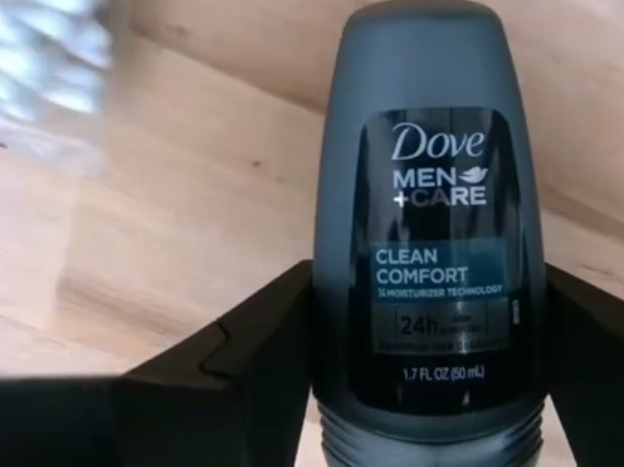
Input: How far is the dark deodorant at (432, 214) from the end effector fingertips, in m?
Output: roughly 0.034 m
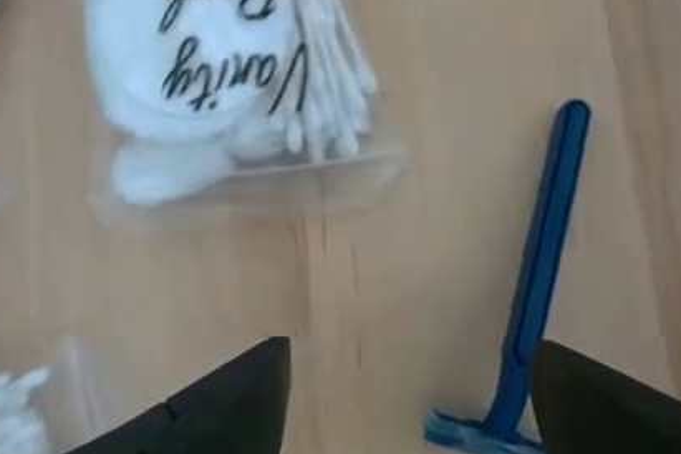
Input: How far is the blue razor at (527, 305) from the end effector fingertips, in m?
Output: roughly 0.062 m
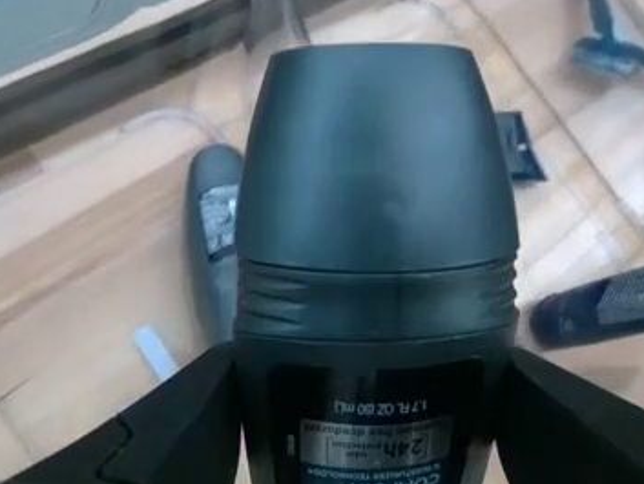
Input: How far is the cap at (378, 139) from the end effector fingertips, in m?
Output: roughly 0.047 m
